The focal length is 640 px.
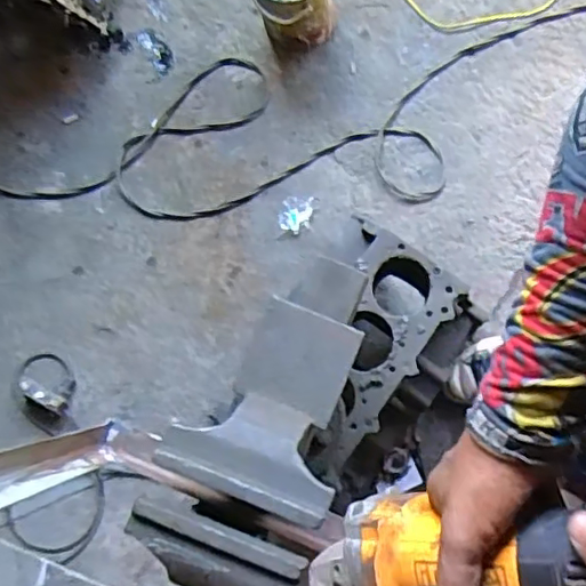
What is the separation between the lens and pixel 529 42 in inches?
52.18

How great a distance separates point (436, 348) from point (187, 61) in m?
0.901

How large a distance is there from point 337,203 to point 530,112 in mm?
476

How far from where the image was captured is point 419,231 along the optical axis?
4.334ft

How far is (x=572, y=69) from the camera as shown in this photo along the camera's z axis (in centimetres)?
133.8

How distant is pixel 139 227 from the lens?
142.6 cm

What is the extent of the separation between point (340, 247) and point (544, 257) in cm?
71.6

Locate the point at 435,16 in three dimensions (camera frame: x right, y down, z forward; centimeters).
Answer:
(32.9, -63.7, 138.9)

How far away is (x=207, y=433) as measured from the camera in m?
0.759

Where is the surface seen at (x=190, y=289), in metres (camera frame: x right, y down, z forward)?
(-0.204, -0.013, 1.375)

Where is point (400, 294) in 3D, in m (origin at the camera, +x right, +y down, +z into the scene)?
(0.222, 0.000, 1.282)

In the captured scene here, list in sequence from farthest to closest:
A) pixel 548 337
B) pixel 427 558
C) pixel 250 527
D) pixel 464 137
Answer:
pixel 464 137
pixel 250 527
pixel 427 558
pixel 548 337

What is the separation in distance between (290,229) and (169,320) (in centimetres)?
31.2

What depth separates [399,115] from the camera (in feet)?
4.412

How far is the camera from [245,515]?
79.2 cm

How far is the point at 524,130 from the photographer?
132.7 cm

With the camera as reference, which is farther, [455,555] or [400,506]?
[400,506]

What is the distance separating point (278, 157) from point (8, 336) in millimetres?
678

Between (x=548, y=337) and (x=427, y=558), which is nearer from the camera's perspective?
(x=548, y=337)

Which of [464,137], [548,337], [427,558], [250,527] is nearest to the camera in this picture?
[548,337]

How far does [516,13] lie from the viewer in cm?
135.1

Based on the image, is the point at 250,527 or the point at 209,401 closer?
the point at 250,527

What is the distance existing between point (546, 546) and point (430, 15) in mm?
1318
